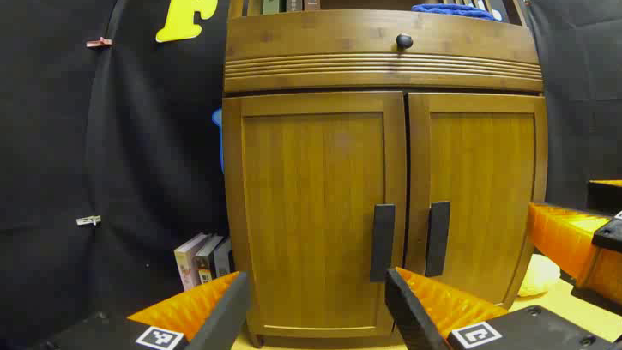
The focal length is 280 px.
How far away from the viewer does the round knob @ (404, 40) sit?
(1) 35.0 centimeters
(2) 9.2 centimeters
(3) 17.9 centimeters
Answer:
(1)
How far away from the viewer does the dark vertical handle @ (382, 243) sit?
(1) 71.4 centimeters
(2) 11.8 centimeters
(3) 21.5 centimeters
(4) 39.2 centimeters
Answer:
(4)
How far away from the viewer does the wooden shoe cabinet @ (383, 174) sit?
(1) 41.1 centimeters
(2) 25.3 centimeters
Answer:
(1)
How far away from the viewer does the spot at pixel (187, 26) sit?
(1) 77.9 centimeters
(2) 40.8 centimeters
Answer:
(1)
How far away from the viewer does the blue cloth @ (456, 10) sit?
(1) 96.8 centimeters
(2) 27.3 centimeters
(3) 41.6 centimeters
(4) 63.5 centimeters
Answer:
(3)
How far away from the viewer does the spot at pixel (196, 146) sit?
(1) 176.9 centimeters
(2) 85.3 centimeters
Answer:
(2)
